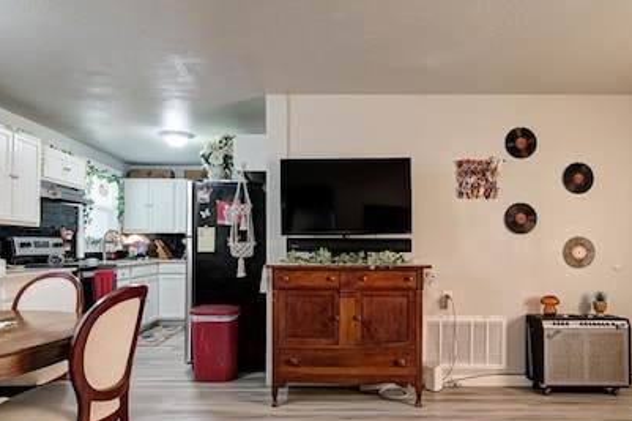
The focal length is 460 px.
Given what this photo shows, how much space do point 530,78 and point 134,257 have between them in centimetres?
569

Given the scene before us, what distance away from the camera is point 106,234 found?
21.4 feet

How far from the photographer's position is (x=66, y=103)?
4245 millimetres

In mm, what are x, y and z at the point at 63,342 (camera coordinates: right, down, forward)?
(-981, 518, 1763)

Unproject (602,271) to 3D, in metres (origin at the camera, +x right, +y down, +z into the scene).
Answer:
(2.44, 0.53, 3.93)

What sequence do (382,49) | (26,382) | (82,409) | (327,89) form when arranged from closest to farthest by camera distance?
1. (82,409)
2. (26,382)
3. (382,49)
4. (327,89)

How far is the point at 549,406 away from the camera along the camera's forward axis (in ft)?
10.9

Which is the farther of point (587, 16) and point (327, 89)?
point (327, 89)

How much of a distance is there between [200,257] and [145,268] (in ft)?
7.70

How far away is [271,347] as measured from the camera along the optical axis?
3397 millimetres

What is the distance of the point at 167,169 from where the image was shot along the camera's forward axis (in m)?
7.44

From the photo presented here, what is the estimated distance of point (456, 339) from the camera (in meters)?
3.87

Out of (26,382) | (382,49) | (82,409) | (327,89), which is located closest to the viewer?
(82,409)

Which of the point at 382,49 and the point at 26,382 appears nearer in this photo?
the point at 26,382

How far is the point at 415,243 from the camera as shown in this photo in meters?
3.97

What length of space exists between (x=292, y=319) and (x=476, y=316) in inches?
64.6

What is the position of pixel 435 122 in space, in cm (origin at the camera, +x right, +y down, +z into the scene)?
(102, -74, 404)

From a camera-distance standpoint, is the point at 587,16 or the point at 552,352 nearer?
the point at 587,16

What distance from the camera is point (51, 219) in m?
5.32

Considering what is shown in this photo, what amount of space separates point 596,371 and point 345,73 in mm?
3013

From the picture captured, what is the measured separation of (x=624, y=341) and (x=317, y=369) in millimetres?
2425

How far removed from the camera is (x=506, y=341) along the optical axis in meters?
3.87

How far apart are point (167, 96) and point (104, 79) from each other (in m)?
0.54
